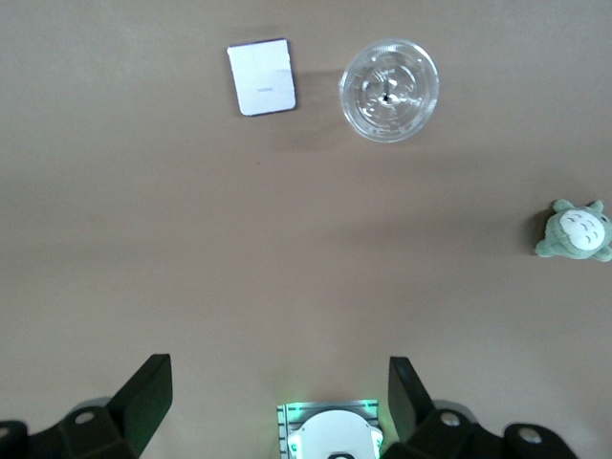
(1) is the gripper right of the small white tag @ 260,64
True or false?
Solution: True.
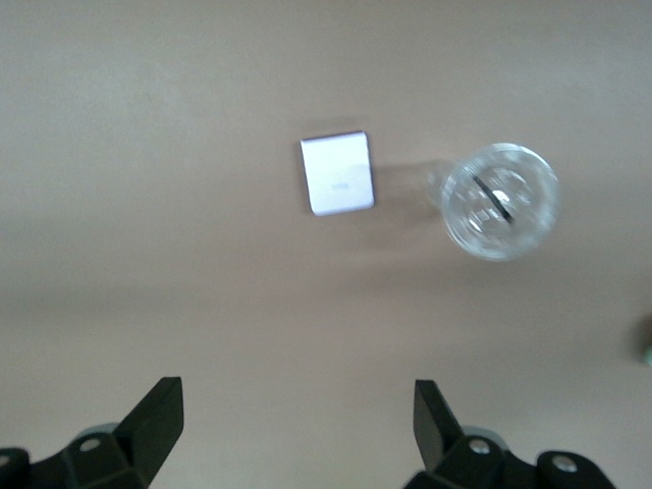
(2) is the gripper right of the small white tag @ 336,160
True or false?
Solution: False.
